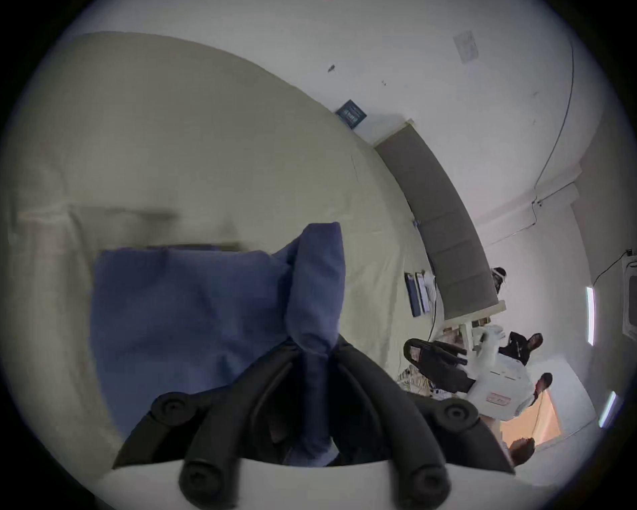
The surface at column 393, row 348 and the surface at column 337, row 100 differ in depth, and the closer of them is the surface at column 393, row 348.
For the surface at column 206, row 127 versus the surface at column 297, row 325, the deeper object is the surface at column 206, row 127.
Judging by eye, the surface at column 352, row 355 is 8.1 centimetres from the camera.
The estimated depth of the surface at column 378, row 197 from the camera is 63.9 centimetres.
From the viewpoint of this photo, the surface at column 413, row 317 is 52.8 centimetres away.
